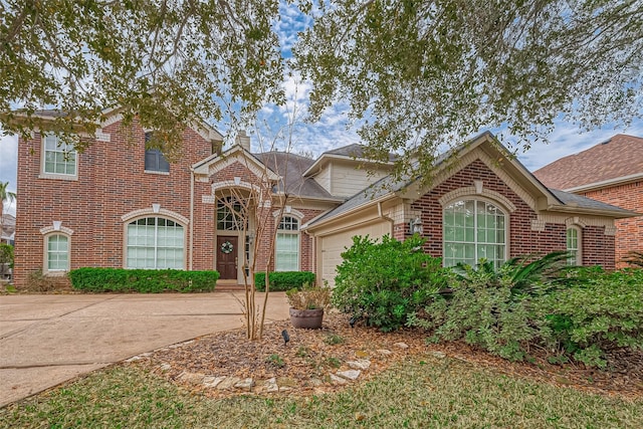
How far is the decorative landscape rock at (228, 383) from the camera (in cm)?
371.7
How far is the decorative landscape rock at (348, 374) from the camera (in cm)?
407.4
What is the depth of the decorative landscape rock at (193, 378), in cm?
383.6
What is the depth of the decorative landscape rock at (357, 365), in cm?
439.1
